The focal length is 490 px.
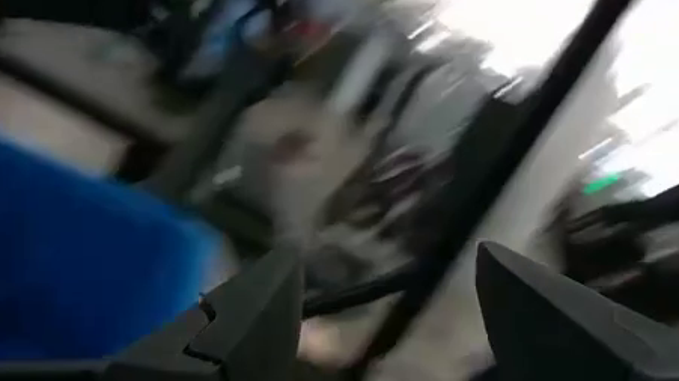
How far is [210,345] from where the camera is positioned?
62mm

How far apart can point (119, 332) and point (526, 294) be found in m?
0.494

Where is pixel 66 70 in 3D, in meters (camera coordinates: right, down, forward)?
(-0.508, -0.225, 0.905)

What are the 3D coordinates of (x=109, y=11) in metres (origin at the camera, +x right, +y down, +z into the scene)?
(-0.144, -0.112, 0.301)

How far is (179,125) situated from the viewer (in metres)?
0.974

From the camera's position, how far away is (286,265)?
0.090m

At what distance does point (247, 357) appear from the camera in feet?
0.215

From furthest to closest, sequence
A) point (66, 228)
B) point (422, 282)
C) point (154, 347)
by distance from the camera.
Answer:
1. point (422, 282)
2. point (66, 228)
3. point (154, 347)

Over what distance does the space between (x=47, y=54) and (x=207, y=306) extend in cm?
102.0

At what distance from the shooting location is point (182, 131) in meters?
0.957

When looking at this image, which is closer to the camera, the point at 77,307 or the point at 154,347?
the point at 154,347

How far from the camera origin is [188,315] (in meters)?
0.071

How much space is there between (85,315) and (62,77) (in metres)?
0.557

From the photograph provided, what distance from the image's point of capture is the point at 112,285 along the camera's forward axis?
47.8 centimetres

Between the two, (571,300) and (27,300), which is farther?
(27,300)

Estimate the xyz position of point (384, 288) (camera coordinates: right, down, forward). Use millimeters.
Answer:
(65, 139, 699)

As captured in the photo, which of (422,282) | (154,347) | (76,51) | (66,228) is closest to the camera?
(154,347)

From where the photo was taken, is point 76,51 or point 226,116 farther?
point 76,51

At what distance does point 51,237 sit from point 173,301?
0.129 m

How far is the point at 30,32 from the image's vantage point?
0.951 meters

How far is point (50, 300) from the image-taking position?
475mm

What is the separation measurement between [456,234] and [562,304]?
1.818 feet

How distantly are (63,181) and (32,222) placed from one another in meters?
0.050
